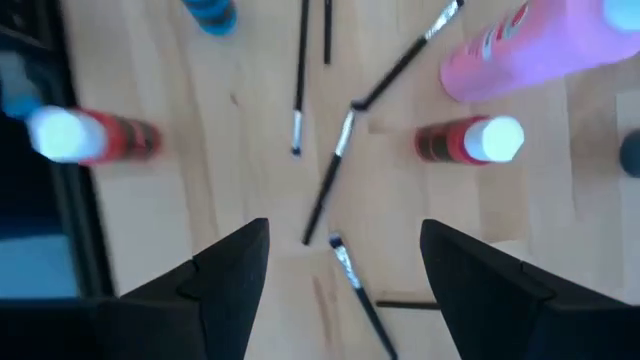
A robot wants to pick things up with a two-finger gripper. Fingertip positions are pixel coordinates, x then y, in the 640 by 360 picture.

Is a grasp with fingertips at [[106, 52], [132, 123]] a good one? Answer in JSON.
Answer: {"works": false, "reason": "slips"}

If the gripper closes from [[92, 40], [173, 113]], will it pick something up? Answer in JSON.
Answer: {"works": false, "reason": "misses"}

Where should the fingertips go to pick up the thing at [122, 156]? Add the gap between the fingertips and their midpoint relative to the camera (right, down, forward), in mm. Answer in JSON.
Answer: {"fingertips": [[95, 94], [95, 179]], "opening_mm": 52, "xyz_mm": [-138, -24, 199]}

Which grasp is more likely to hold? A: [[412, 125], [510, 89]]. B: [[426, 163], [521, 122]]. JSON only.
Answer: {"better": "B", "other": "slips"}

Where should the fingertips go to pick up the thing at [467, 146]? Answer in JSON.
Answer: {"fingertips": [[450, 114], [482, 174]]}

